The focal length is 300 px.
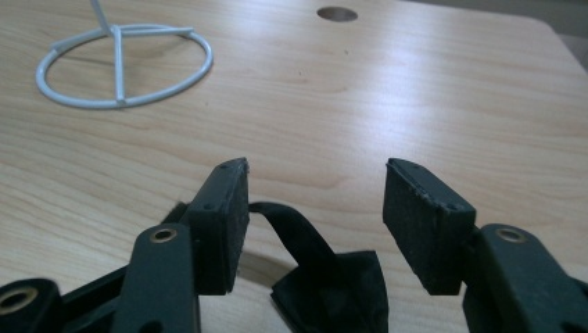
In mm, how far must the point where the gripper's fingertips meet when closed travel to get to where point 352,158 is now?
84

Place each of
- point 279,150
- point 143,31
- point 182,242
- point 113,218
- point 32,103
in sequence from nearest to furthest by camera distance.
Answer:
point 182,242, point 113,218, point 279,150, point 32,103, point 143,31

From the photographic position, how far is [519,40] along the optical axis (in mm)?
330

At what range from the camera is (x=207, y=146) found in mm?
192

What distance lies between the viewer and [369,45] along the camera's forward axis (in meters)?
0.30

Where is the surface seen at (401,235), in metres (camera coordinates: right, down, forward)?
(0.033, 0.021, 0.091)

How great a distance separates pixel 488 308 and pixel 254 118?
17.7 cm

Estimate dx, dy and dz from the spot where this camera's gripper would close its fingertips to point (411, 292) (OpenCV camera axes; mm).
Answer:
(44, 50, 22)

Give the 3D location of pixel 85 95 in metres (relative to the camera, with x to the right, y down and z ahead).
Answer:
(-0.155, -0.053, 0.223)

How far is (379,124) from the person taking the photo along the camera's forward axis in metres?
0.22

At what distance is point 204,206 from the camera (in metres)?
0.07

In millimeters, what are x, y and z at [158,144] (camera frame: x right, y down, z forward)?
(-85, -13, 191)

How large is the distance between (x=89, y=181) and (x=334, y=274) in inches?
5.71

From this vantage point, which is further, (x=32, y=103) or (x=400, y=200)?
(x=32, y=103)

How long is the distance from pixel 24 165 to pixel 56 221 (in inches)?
2.06

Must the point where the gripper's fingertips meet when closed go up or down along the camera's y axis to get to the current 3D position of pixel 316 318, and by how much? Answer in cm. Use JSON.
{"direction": "down", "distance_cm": 4.5}

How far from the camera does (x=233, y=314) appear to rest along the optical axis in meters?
0.12

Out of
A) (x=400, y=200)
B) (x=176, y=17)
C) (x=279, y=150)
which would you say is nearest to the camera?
(x=400, y=200)

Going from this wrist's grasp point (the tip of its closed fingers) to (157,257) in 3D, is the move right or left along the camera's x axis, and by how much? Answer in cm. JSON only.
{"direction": "left", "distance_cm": 3.6}

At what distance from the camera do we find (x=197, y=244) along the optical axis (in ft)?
0.23

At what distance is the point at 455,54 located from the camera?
0.30m

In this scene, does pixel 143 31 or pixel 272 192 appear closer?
pixel 272 192

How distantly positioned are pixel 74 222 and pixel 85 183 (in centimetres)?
2.6

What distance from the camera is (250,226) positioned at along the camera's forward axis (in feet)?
0.49

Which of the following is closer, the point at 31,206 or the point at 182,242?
the point at 182,242

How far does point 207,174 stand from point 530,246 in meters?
0.15

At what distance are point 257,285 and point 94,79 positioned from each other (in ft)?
0.70
